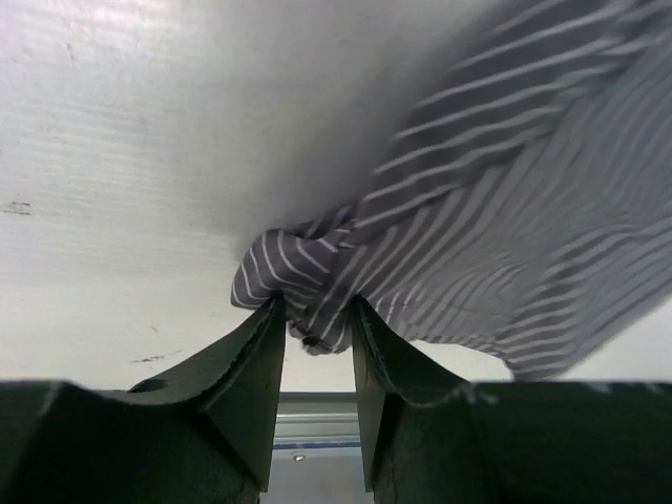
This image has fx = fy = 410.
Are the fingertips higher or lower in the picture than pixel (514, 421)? higher
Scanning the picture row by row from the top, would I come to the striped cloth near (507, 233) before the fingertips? yes
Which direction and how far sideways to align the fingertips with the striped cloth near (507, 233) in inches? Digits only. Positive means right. +2.8
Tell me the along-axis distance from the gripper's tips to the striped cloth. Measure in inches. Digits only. 1.0
